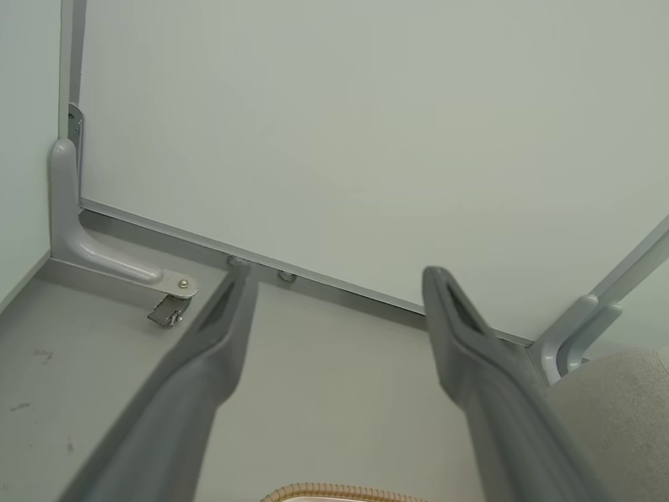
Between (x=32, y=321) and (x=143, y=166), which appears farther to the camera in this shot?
(x=143, y=166)

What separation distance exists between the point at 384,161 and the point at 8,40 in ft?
1.569

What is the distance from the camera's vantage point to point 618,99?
1.953ft

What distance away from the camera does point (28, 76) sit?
0.393 meters

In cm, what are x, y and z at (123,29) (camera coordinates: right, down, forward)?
(-27.7, -29.3, 53.0)

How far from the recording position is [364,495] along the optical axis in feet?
1.372

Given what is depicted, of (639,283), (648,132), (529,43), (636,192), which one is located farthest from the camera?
(639,283)

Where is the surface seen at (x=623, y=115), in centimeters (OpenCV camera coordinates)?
(43.4, -20.4, 60.9)

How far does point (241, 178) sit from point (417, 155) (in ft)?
0.925

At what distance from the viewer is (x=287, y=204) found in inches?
27.33

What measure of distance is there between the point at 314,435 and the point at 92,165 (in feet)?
1.801

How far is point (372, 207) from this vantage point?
0.700m

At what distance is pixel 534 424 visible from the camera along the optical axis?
65 millimetres

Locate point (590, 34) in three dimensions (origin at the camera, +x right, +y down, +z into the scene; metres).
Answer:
(0.342, -0.290, 0.542)

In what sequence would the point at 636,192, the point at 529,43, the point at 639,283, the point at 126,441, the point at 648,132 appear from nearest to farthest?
the point at 126,441 < the point at 529,43 < the point at 648,132 < the point at 636,192 < the point at 639,283

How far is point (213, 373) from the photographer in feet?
0.255

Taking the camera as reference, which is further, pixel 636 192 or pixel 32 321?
pixel 636 192

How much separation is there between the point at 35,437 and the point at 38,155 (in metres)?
0.334

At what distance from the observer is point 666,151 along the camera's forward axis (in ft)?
2.114

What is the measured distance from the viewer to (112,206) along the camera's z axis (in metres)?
0.690

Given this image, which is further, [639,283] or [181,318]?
[639,283]

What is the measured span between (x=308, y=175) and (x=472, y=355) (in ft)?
1.983

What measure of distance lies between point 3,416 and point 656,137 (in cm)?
98.8
